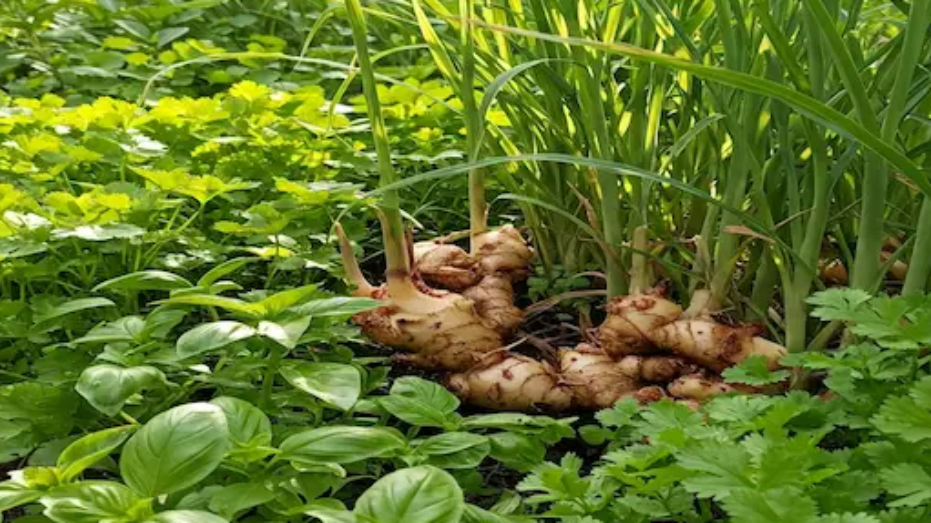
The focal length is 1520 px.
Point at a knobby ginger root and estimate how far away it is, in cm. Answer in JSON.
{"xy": [421, 319], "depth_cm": 82.3}
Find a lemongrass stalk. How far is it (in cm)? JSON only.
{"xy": [381, 143], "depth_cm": 81.9}
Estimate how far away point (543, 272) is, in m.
0.949
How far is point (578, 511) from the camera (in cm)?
60.3
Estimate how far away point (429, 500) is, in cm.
55.8
